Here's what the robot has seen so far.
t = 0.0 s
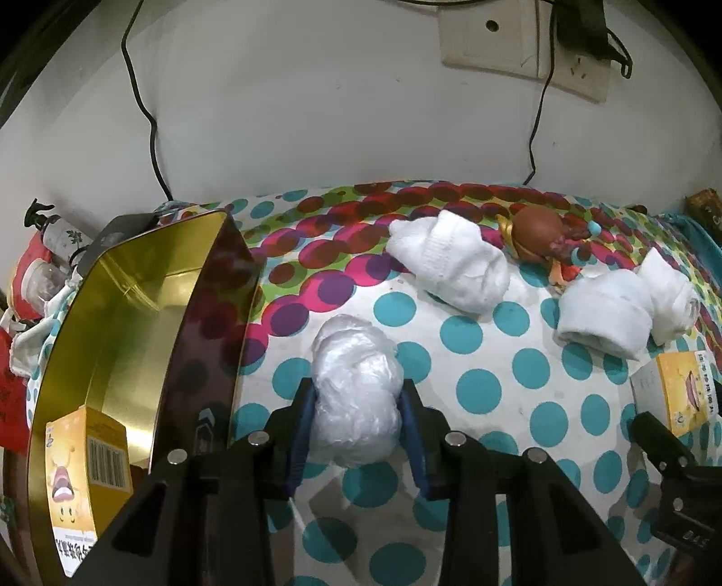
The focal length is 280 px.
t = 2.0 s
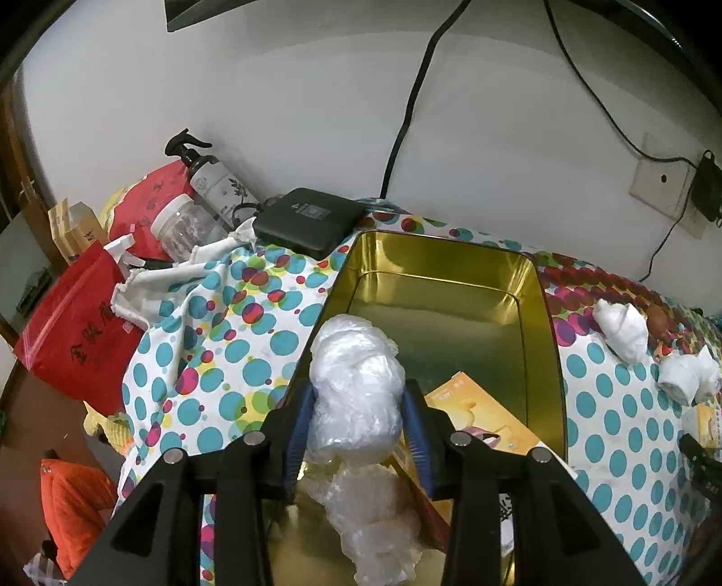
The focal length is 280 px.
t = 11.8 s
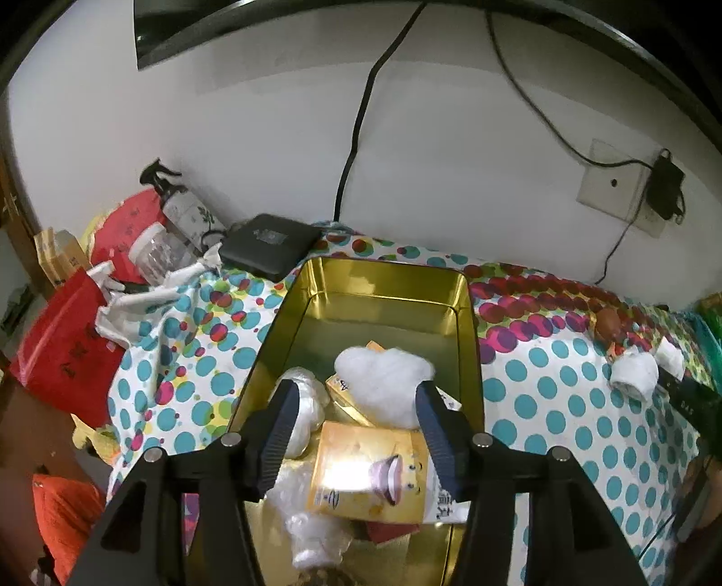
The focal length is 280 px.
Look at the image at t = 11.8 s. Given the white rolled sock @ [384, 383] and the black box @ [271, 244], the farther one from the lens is the black box.
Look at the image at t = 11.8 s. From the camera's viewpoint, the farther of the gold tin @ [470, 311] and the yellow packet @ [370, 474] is the gold tin.
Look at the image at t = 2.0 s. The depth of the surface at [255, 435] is 70mm.
